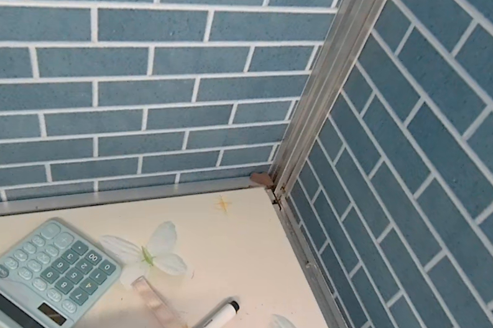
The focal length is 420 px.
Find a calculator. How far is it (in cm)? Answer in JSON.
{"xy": [41, 286], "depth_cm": 49.3}
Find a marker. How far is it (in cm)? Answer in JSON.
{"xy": [227, 309], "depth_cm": 54.1}
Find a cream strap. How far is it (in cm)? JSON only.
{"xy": [153, 299], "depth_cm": 53.5}
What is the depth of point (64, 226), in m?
0.558
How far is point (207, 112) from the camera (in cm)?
57.4
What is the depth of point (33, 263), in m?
0.510
